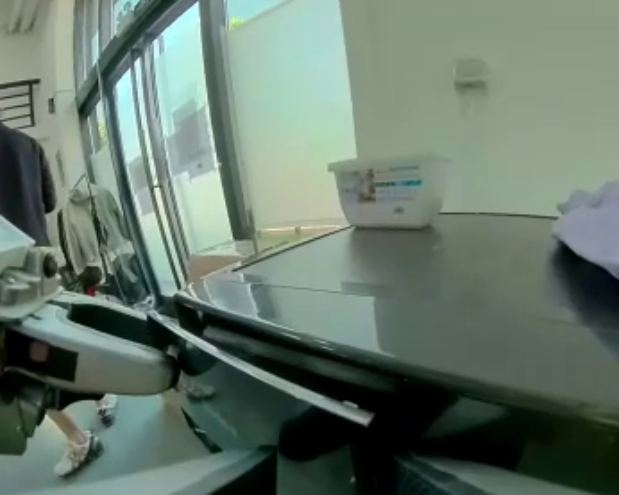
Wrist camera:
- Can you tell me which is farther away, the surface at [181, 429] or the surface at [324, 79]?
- The surface at [324, 79].
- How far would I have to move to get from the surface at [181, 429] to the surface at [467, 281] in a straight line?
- 134.1 centimetres.
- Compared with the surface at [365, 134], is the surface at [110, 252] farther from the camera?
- Yes.
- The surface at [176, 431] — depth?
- 97.0 centimetres.
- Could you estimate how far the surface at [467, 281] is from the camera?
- 12.5 centimetres.
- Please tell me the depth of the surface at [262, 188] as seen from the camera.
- 158.1 centimetres.
